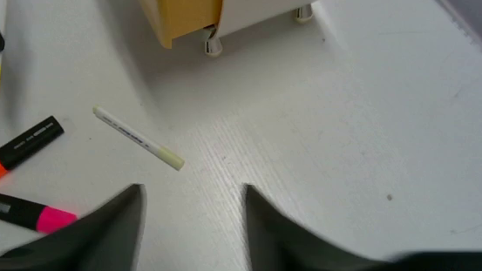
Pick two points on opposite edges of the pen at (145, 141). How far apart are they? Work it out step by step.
Physical size ≈ 12.3 cm
Edge pixels: (93, 107), (182, 166)
Size in pixels = √((182 - 93)² + (166 - 107)²) = 107 px
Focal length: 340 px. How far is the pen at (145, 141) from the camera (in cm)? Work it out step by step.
Distance from the camera = focal length × physical size / size in pixels = 340 × 12.3 / 107 = 39.1 cm
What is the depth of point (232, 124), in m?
0.396
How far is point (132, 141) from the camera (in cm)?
38.7
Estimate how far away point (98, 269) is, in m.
0.088
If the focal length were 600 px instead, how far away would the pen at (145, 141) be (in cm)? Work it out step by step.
Distance from the camera = focal length × physical size / size in pixels = 600 × 12.3 / 107 = 69.0 cm
